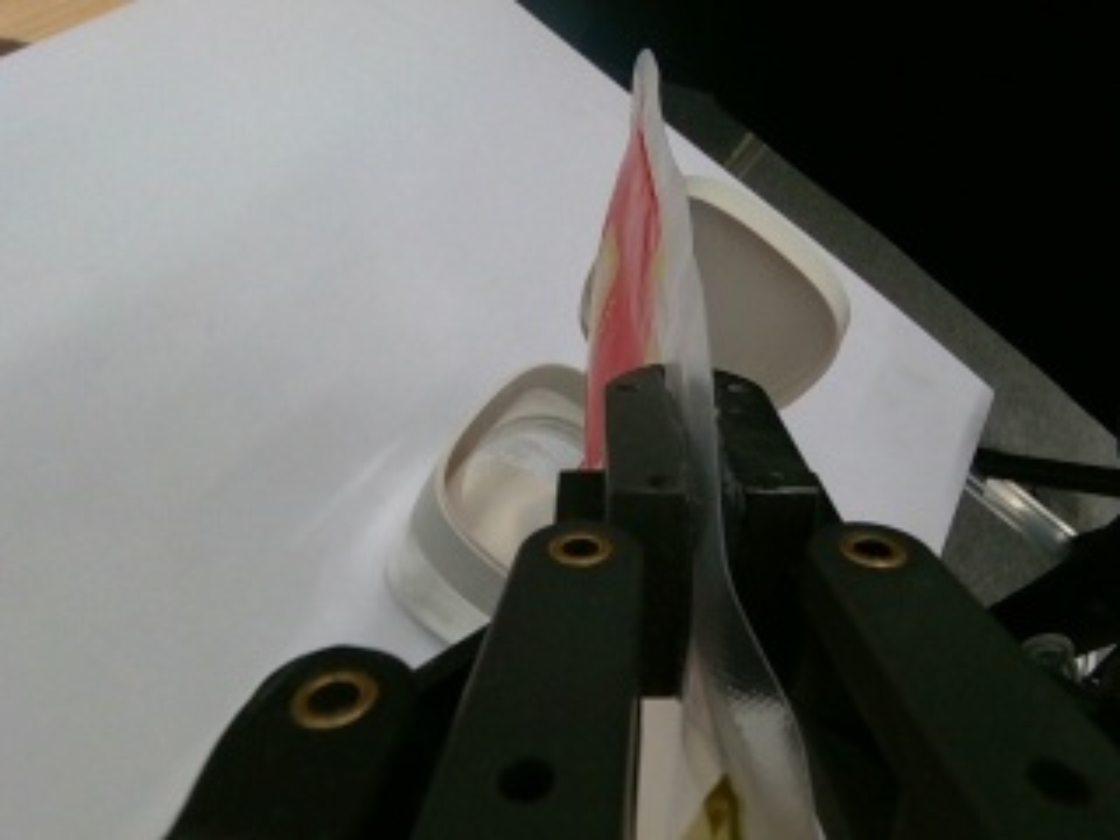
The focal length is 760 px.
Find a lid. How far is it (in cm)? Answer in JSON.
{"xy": [775, 288], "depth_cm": 20.9}
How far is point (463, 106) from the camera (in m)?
0.421
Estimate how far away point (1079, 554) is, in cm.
50.0
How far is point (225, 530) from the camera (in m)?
0.286
